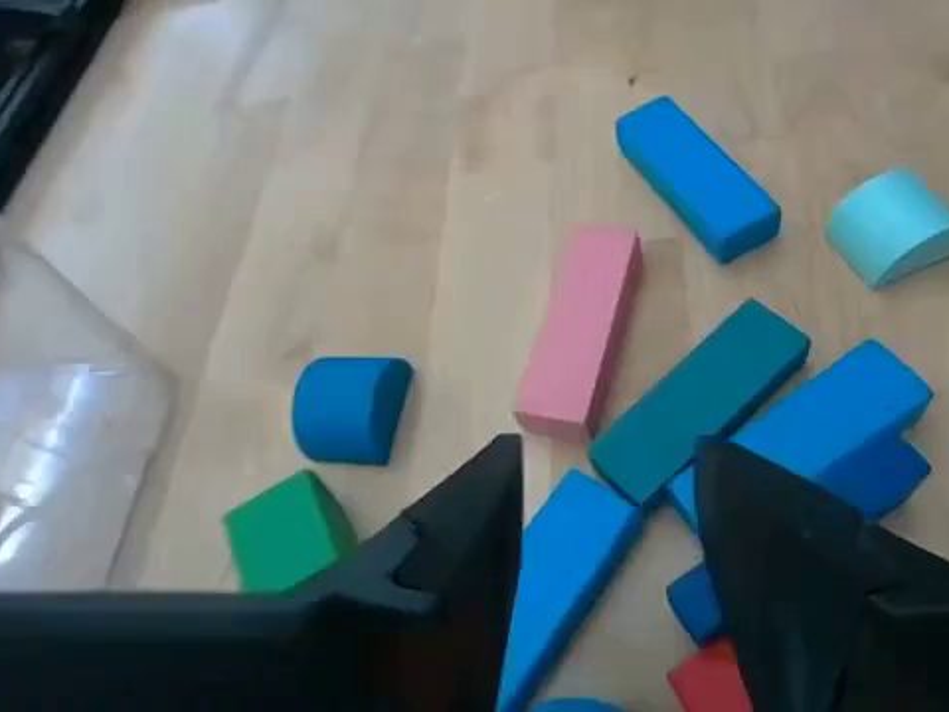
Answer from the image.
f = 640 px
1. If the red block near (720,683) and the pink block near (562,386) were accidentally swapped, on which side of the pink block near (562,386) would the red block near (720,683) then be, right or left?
Left.
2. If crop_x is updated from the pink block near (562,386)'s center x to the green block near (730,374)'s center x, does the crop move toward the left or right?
Right.
